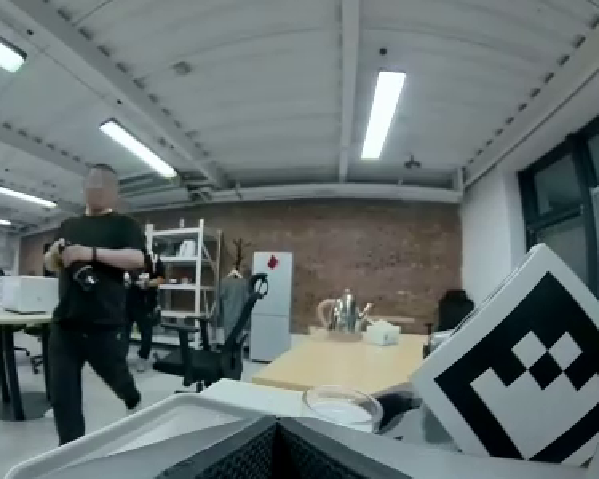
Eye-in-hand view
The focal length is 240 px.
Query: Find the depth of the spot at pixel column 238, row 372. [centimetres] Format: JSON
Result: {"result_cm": 146.1}
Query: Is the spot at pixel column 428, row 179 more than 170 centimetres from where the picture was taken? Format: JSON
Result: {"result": true}
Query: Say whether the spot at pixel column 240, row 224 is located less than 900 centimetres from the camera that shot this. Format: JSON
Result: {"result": true}
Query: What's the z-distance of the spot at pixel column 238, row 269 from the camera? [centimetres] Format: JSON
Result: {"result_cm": 354.0}
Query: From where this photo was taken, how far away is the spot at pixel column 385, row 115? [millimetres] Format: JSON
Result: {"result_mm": 2062}
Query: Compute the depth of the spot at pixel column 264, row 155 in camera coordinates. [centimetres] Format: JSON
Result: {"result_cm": 338.5}
